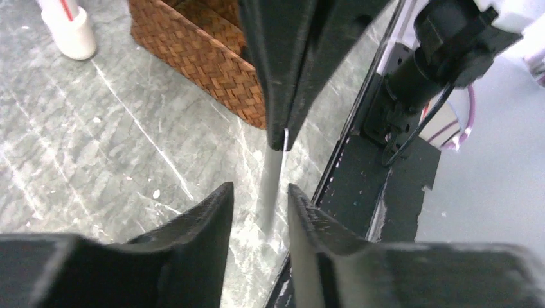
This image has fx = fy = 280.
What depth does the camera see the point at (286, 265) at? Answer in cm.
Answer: 25.9 cm or so.
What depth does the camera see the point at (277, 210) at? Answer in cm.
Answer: 27.8 cm or so.
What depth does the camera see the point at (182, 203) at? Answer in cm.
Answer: 25.6 cm or so.
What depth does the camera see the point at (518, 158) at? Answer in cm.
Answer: 41.0 cm or so.
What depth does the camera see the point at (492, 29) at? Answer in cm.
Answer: 24.5 cm or so.
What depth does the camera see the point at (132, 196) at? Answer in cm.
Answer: 24.7 cm or so.
